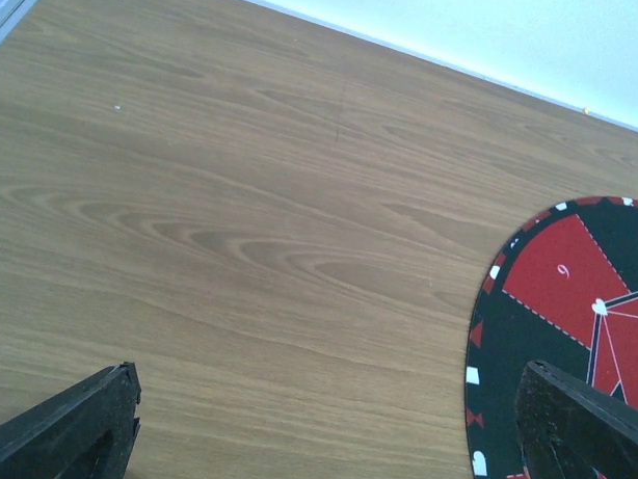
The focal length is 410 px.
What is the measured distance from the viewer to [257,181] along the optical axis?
33.5 cm

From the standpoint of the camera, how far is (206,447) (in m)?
0.238

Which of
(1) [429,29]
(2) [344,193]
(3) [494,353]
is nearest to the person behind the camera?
(3) [494,353]

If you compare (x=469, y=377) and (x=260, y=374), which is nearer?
(x=260, y=374)

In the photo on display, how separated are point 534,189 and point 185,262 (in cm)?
34.3

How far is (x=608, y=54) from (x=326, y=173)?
0.367m

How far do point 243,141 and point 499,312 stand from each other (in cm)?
25.6

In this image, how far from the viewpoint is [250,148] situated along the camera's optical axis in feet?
1.147

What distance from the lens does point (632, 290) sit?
375mm

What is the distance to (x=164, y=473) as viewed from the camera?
22.7cm

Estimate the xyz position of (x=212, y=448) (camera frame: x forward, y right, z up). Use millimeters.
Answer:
(239, -63, -123)

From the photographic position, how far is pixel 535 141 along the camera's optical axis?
1.467 feet

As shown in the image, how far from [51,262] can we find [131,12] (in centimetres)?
26.5

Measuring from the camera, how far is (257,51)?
409mm

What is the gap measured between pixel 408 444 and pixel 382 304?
0.096 m

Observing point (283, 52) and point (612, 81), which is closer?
point (283, 52)

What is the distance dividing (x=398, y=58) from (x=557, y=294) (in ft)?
0.978

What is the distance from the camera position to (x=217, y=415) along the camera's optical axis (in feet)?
0.812

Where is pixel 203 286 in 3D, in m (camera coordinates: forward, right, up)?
(0.283, -0.080, -0.032)

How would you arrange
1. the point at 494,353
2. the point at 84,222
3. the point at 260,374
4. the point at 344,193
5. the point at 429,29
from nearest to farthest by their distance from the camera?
the point at 260,374
the point at 84,222
the point at 494,353
the point at 344,193
the point at 429,29

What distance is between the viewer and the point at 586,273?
37.1 cm

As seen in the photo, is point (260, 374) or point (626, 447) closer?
point (626, 447)

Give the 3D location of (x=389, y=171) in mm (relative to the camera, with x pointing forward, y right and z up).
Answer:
(374, 64, 62)
